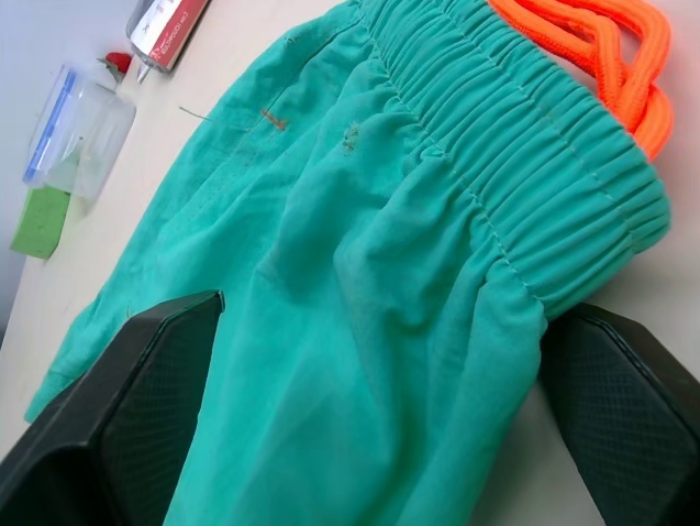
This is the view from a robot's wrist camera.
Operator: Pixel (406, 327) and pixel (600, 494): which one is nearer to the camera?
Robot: pixel (600, 494)
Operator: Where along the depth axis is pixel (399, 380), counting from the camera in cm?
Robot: 9.2
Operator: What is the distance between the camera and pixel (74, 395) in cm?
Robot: 5.9
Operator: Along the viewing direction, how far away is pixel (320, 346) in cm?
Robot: 11.4
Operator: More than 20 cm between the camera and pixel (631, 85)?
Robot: Nope.
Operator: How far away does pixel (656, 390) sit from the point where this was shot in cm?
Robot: 6.1
